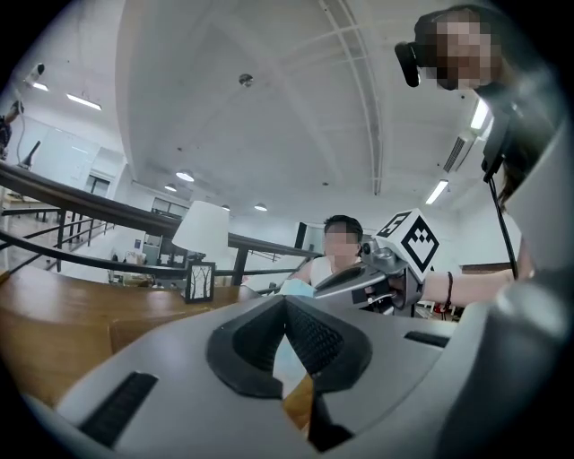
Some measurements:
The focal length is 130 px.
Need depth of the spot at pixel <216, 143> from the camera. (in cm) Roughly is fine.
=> The distance between the lens and the spot at pixel <216, 143> is 289 cm.
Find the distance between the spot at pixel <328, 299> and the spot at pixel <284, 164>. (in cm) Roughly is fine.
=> The distance separating the spot at pixel <328, 299> and the spot at pixel <284, 164> is roughly 374 cm.
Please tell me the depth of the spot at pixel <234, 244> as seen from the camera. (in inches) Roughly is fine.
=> Relative to the camera, the spot at pixel <234, 244> sits at a depth of 27 in.
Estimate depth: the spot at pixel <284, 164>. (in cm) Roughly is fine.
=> The camera is separated from the spot at pixel <284, 164> by 342 cm.
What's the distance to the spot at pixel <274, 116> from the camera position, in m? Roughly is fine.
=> The depth of the spot at pixel <274, 116> is 2.06 m.
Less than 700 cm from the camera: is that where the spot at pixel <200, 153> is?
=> Yes
